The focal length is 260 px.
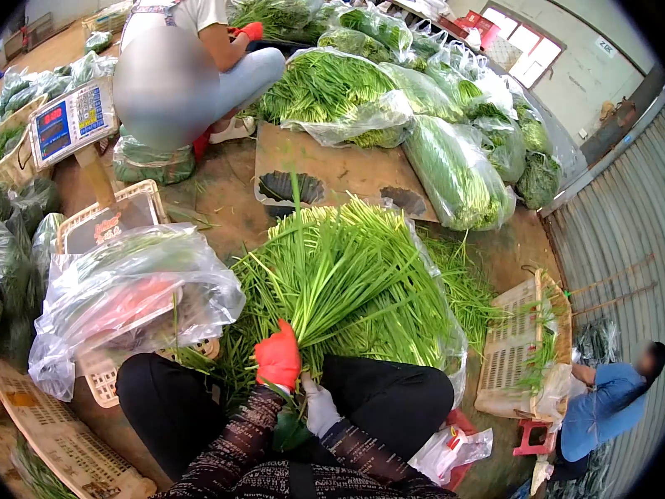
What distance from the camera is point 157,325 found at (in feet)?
1.428

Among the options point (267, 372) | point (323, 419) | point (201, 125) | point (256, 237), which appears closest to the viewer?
point (323, 419)

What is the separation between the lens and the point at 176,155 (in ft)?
2.461

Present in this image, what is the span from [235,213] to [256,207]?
0.264 ft

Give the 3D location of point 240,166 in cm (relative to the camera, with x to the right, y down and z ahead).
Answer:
(-37.2, -34.2, 95.7)

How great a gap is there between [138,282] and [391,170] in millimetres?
1017

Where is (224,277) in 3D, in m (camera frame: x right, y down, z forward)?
(-0.178, 0.046, 0.395)

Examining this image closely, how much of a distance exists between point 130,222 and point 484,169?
4.148 ft

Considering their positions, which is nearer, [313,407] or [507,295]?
[313,407]

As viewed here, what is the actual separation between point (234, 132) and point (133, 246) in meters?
0.751

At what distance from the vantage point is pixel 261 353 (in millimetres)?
427

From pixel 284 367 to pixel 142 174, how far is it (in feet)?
2.830

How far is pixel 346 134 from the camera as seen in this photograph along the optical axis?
0.927 metres

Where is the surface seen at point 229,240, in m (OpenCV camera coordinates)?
(-0.351, -0.031, 0.825)

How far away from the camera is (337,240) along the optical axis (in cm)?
67.6

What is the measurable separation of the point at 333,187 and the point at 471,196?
536 millimetres

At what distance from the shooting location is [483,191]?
2.896ft

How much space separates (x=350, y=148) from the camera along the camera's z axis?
39.79 inches

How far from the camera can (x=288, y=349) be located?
16.98 inches

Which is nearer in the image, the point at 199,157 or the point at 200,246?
the point at 200,246

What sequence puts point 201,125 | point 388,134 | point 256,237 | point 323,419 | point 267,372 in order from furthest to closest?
point 388,134 → point 256,237 → point 201,125 → point 267,372 → point 323,419

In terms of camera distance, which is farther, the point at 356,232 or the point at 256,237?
the point at 256,237

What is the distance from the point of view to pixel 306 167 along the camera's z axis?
2.943 feet
